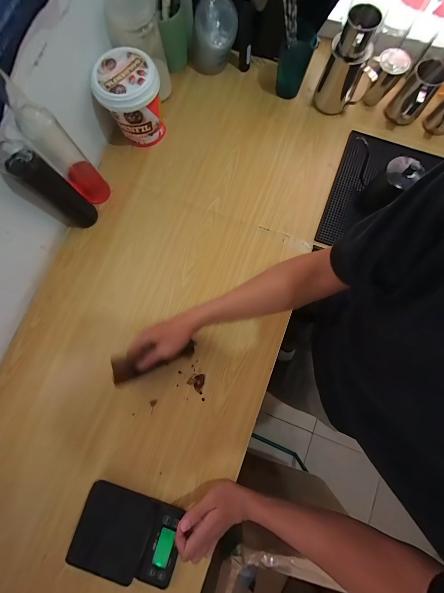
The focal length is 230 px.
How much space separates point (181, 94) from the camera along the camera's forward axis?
1.989ft

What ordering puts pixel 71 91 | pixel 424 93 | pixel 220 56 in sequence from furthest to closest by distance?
pixel 220 56 → pixel 424 93 → pixel 71 91

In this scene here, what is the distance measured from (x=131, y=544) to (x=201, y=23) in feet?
3.58

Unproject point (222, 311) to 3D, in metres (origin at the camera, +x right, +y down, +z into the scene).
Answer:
(0.000, 0.027, 0.412)

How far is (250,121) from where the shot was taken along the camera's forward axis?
0.60 m

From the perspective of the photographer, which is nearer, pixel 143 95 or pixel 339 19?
pixel 143 95

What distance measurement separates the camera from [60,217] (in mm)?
521

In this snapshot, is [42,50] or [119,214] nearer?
[42,50]

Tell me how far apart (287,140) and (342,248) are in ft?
1.47

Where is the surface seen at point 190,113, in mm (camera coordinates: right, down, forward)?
(-82, -472, 609)

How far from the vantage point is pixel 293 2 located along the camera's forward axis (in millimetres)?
474

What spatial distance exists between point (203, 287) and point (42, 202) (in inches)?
14.49

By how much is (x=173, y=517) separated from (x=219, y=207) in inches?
25.21

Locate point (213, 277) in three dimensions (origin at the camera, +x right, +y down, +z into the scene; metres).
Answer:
(-0.018, -0.041, 0.526)

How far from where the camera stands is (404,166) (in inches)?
17.83

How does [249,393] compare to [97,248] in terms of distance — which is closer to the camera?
[249,393]

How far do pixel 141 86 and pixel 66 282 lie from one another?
0.43 m

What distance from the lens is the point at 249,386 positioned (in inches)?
19.13

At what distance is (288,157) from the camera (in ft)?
1.94

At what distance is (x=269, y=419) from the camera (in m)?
1.33

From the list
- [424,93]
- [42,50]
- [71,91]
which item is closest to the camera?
[42,50]

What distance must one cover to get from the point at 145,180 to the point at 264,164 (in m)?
0.30

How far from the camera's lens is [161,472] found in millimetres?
470
